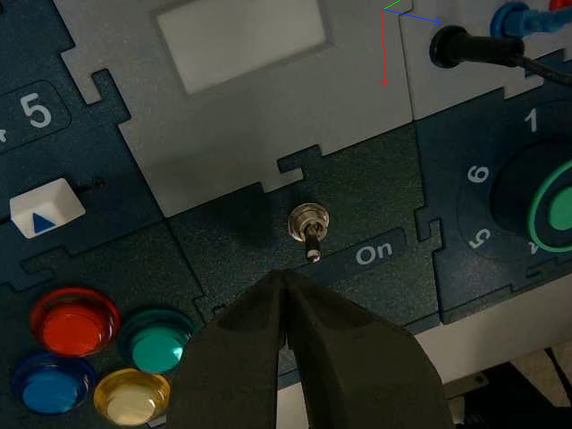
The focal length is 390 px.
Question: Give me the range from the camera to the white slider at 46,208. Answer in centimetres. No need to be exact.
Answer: 11

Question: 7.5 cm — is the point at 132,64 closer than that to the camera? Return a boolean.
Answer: False

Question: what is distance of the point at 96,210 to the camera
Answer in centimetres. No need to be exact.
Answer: 13

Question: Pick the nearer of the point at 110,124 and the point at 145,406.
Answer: point at 110,124

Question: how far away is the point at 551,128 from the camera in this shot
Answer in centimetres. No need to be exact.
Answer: 17

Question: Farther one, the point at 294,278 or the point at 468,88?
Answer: point at 468,88

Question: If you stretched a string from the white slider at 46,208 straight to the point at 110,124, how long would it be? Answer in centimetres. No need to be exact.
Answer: 3

